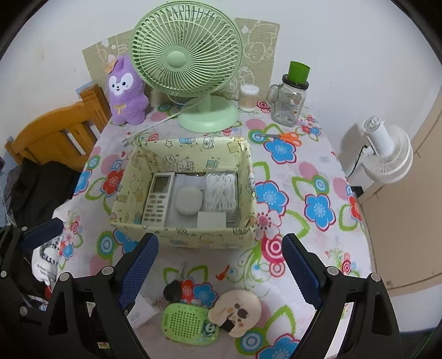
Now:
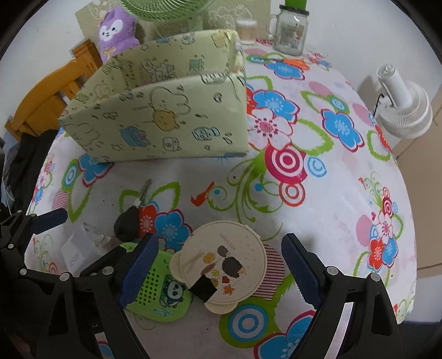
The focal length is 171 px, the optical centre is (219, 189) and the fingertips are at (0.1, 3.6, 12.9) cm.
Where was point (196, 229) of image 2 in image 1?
[221, 295]
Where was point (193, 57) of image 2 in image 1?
[210, 158]
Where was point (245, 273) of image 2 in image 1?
[249, 316]
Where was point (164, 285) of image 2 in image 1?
[203, 325]
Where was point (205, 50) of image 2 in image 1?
[221, 153]
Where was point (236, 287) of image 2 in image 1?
[245, 323]
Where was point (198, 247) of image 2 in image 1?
[224, 305]
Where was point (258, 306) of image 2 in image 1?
[257, 332]
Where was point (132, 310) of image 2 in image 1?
[181, 341]
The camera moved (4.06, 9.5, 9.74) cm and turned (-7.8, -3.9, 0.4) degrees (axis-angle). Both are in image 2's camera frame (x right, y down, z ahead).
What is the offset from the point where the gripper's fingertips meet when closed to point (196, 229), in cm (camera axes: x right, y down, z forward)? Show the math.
Same point in image 1: (221, 295)
Lens distortion: noticeable, but triangulation still works here
With the camera's turn undone = (221, 295) rotated by (7.8, 3.9, -0.4) degrees = (233, 265)
Shift in x = 233 - 196 = 37 px
Pixels from centre = 233 - 219 = 14 px
Depth = (focal length * move right - pixels from centre * move ahead) / shift = (171 * 4.06 - 14 * 9.74) / 37 = (694.26 - 136.36) / 37 = 557.9 / 37 = 15.1 cm
Right of the camera: about -2.1 cm
Down from the camera: about 3.7 cm
Offset = (right, down, depth) - fingertips = (-2.1, 3.7, 15.1) - (0.1, 3.6, 12.9) = (-2.2, 0.1, 2.2) cm
Between the fingers? no
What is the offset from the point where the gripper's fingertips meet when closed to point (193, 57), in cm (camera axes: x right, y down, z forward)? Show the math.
Same point in image 1: (210, 158)
Lens distortion: too large to triangulate
Depth: about 18.8 cm
Right of the camera: about -3.8 cm
Down from the camera: about -18.7 cm
Offset = (right, down, depth) - fingertips = (-3.8, -18.7, 18.8) - (0.1, 3.6, 12.9) = (-3.9, -22.3, 5.9) cm
Between the fingers? no
